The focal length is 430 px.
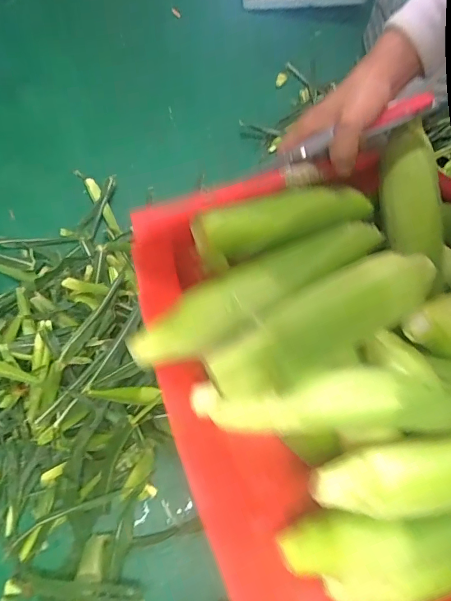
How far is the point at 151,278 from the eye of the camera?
1.149ft

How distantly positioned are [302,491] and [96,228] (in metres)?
0.99

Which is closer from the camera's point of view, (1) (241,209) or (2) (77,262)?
(1) (241,209)

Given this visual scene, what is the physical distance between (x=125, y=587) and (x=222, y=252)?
852 millimetres

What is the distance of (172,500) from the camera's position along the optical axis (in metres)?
1.00

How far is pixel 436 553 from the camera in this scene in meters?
0.35

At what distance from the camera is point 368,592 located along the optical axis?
36.9 centimetres

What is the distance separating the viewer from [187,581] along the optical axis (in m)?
0.94

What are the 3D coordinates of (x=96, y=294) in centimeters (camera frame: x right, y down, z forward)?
(-30.2, -1.4, 100.4)

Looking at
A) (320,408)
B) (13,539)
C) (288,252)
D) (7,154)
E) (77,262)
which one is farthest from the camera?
(7,154)

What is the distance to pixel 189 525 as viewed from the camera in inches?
38.99

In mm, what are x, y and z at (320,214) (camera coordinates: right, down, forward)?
(88, -80, 397)

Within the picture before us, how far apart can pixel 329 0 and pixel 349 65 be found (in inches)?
11.10

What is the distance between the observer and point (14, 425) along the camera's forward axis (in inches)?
37.17

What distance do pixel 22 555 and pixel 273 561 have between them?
0.79 metres

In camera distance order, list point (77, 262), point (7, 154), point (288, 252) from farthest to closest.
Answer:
1. point (7, 154)
2. point (77, 262)
3. point (288, 252)

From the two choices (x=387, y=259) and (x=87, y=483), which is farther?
(x=87, y=483)

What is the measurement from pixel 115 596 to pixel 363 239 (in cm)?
88.4

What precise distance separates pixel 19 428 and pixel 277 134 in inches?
46.89

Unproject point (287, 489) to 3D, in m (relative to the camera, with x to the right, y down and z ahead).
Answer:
(0.058, 0.176, 0.399)

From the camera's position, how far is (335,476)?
0.34 metres

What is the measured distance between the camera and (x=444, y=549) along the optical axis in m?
0.35

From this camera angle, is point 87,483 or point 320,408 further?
point 87,483
